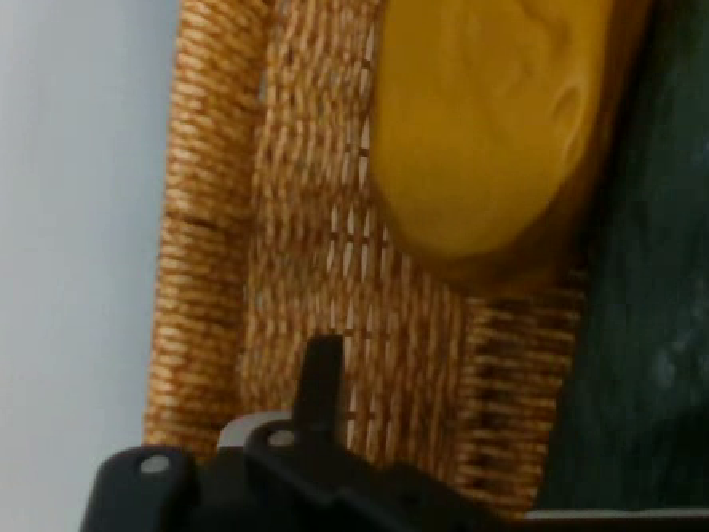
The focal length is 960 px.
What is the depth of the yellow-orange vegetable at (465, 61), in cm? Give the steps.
Physical size ~ 5.0 cm
Endpoints: (377, 35), (617, 107)
Size in pixels = sqrt((617 - 377)**2 + (107 - 35)**2) = 251 px
Depth = focal length * physical size / size in pixels = 960 * 5.0 / 251 = 19.1 cm
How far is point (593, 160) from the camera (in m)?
0.187
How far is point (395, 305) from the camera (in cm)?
24.0
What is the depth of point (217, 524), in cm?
13.1
